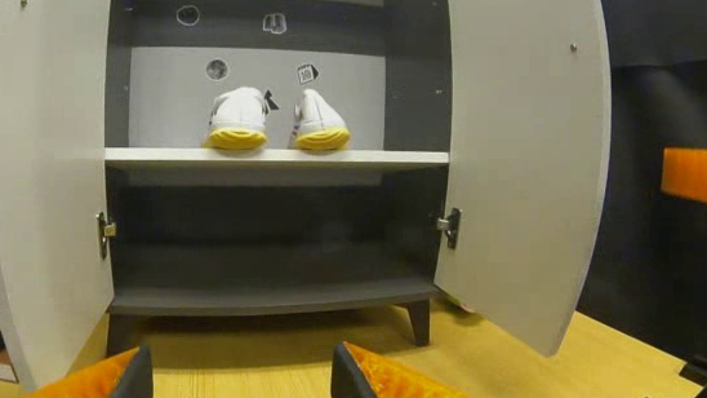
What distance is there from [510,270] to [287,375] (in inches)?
11.91

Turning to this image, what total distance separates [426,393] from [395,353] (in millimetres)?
466

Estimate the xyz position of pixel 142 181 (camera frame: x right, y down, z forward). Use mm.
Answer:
(-338, -29, 603)

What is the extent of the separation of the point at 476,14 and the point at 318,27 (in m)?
0.314

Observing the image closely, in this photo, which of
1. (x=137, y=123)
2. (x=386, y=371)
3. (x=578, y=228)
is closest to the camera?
(x=386, y=371)

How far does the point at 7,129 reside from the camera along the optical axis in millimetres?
190

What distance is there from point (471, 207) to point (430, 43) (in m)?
0.284

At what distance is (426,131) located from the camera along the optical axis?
62.0 cm

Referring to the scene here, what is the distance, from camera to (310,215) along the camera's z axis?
712 mm

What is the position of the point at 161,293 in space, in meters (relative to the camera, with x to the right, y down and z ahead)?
(-0.235, 0.141, 0.467)

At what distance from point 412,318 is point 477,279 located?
134mm

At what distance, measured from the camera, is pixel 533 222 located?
0.425 m

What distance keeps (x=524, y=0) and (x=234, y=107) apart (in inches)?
14.44

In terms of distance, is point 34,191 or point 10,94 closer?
point 10,94

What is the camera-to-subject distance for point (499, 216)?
479 millimetres

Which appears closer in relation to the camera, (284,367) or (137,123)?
(284,367)

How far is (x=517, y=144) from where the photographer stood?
1.467 ft

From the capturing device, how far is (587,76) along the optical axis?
0.335 m

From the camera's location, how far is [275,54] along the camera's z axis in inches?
26.26

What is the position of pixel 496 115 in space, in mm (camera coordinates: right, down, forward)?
(180, -111, 480)

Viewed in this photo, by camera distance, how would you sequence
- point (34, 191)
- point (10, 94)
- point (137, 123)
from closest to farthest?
point (10, 94) < point (34, 191) < point (137, 123)

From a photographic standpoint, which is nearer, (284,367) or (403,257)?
(284,367)

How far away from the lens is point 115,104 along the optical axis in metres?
0.479
